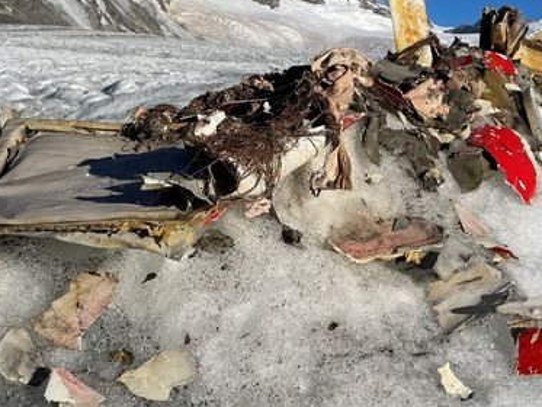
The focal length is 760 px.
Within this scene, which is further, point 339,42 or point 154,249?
point 339,42

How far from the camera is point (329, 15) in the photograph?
75.2m

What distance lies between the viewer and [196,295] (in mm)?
2804

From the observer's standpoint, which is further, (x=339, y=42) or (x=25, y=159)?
(x=339, y=42)

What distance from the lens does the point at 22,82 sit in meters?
7.13

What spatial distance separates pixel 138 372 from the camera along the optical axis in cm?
253

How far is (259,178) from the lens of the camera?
2.86m

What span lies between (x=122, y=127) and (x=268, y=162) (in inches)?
56.4

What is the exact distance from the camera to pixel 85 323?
2.69 metres

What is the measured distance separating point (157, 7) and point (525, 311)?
3696 centimetres

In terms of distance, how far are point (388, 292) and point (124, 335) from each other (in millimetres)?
1022

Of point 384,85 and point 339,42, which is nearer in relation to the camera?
point 384,85

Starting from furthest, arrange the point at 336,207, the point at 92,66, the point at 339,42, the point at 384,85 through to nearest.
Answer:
the point at 339,42, the point at 92,66, the point at 384,85, the point at 336,207

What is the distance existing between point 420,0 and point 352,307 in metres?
3.21

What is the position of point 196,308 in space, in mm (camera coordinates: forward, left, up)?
(2763, 272, -383)

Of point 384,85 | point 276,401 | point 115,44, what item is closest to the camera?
point 276,401

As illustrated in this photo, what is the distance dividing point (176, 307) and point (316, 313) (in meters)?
0.51

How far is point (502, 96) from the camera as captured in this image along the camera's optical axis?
453 cm

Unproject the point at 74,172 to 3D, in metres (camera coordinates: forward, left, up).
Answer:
(3.37, 0.89, 0.14)

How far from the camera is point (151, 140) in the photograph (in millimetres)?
3775

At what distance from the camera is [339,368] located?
2.59m

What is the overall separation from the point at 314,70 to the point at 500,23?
73.7 inches

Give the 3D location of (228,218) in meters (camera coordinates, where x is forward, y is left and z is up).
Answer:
(3.09, 0.17, -0.06)
